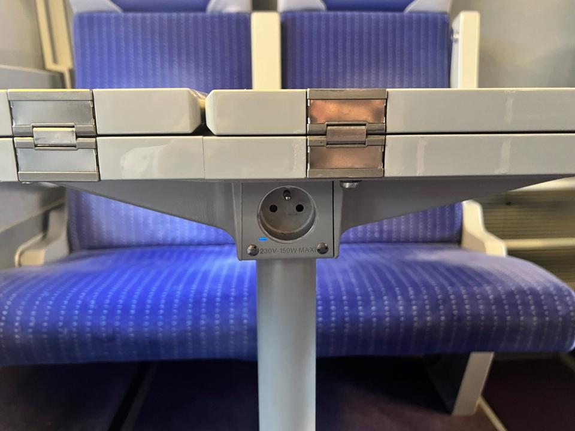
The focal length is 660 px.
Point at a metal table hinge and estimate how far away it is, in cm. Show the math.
Location: (54, 135)
Edge pixels: (35, 91), (76, 181)
Apparent span = sqrt((76 - 35)^2 + (181 - 91)^2) = 99 px
Actual span: about 5.9 cm
Distance from the camera = focal length * actual span / apparent span = 660 * 5.9 / 99 = 39.3 cm
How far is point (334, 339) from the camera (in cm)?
58.6
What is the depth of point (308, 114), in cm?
38.8
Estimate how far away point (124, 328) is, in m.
0.574
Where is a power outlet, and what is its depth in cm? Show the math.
Location: (286, 221)
Edge pixels: (242, 224), (332, 216)
Apparent span = sqrt((332 - 242)^2 + (224 - 216)^2) = 90 px
Actual span: about 6.0 cm
Distance from the camera = focal length * actual span / apparent span = 660 * 6.0 / 90 = 44.0 cm
